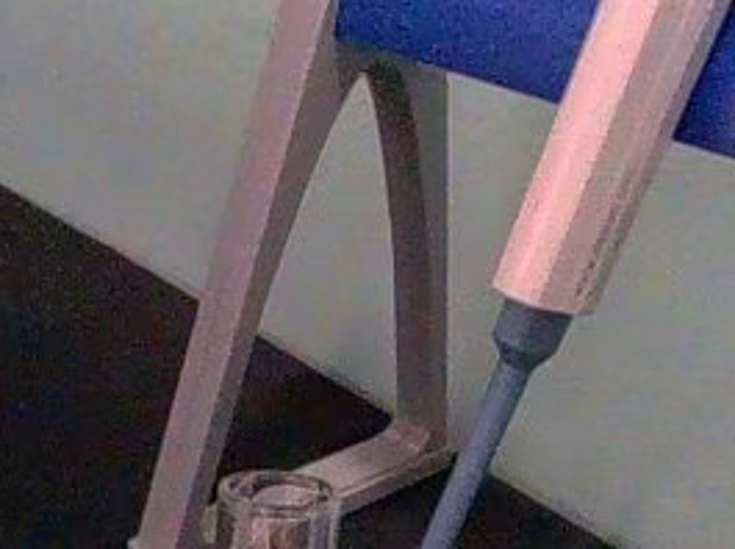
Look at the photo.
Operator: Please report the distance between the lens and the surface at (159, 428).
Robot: 50.4 cm
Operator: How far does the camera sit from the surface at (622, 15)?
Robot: 25.7 cm
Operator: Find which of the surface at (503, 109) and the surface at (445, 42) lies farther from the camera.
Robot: the surface at (503, 109)
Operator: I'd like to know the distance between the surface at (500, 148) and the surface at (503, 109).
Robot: 1.6 cm
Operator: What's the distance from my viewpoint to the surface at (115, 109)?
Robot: 66.8 cm
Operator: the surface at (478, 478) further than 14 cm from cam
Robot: yes
